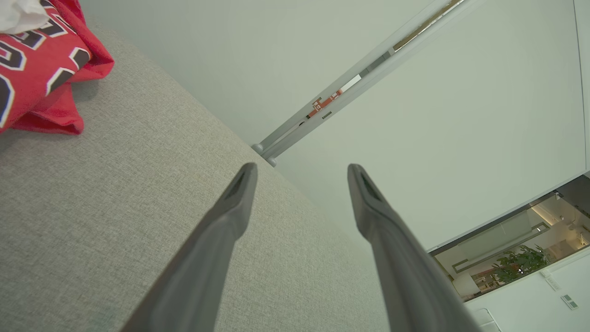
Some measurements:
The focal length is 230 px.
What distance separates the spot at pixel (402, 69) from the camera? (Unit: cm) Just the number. 67
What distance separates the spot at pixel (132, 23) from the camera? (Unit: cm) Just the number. 58
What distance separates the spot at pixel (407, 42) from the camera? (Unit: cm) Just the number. 63
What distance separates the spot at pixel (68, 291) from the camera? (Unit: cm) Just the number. 14
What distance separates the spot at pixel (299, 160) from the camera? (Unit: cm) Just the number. 82
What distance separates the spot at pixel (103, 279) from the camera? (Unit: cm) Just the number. 15
